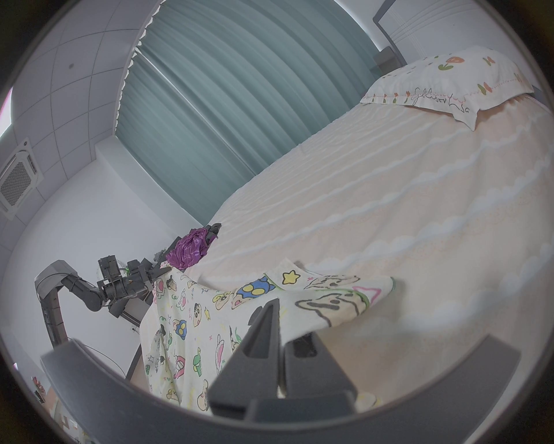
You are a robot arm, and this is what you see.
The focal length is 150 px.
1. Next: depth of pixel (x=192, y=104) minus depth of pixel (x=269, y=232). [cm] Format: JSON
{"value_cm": 88.7}
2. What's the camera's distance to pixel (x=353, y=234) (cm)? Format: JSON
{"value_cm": 17.0}
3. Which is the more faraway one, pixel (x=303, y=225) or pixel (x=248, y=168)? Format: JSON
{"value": "pixel (x=248, y=168)"}
